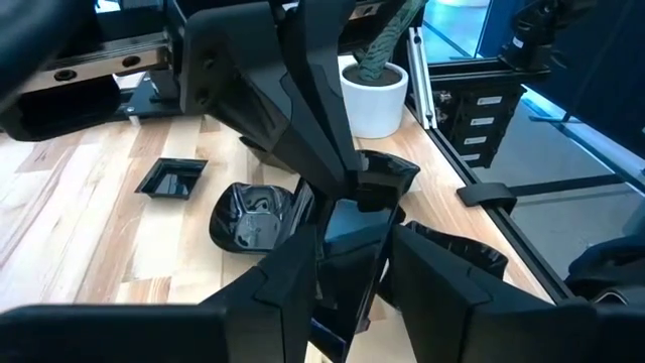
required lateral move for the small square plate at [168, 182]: Left
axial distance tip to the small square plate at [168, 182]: 25.6 cm
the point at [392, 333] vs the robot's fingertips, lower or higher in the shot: Lower
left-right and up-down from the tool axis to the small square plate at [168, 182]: Left: 19.1 cm; down: 6.9 cm
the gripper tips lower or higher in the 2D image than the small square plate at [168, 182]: Lower
